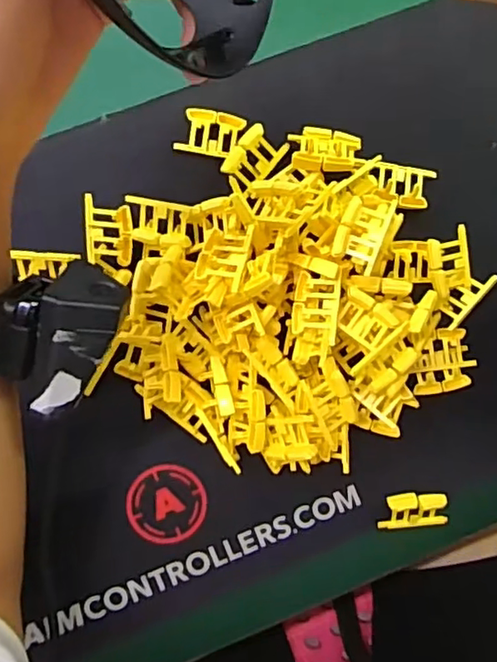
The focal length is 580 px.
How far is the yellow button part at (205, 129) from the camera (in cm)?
35.3
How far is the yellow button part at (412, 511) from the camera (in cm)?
35.8
